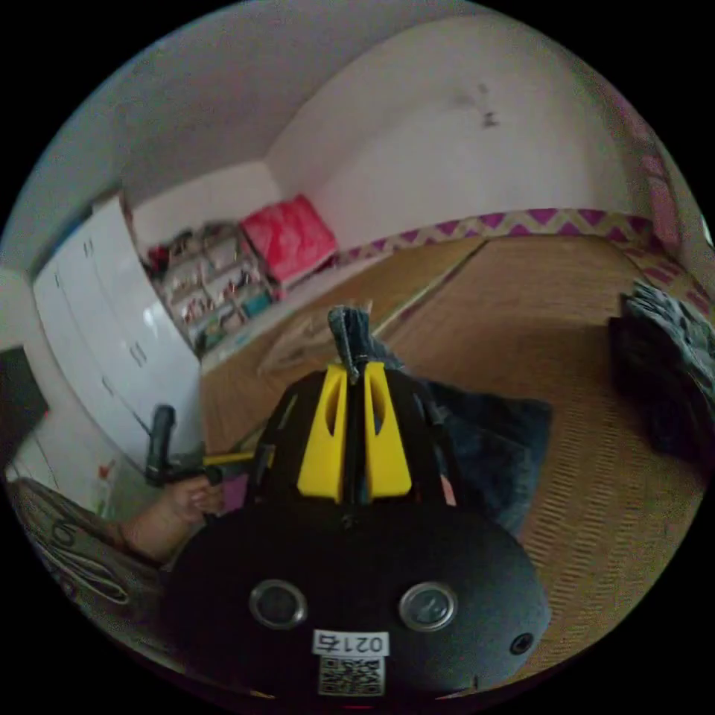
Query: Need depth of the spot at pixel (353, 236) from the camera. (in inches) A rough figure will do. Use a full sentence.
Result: The camera is separated from the spot at pixel (353, 236) by 109 inches.
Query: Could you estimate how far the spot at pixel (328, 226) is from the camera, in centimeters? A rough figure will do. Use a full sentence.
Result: Measured from the camera, the spot at pixel (328, 226) is 291 centimeters away.
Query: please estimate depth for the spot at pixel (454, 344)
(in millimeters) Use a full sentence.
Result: In this image, the depth of the spot at pixel (454, 344) is roughly 579 millimeters.
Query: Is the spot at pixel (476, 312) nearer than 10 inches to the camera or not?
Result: nope
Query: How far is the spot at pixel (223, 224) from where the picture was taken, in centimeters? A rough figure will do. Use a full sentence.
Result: Relative to the camera, the spot at pixel (223, 224) sits at a depth of 246 centimeters.
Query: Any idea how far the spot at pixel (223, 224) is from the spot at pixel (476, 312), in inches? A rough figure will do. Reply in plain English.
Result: Straight-line distance, the spot at pixel (223, 224) to the spot at pixel (476, 312): 144 inches.
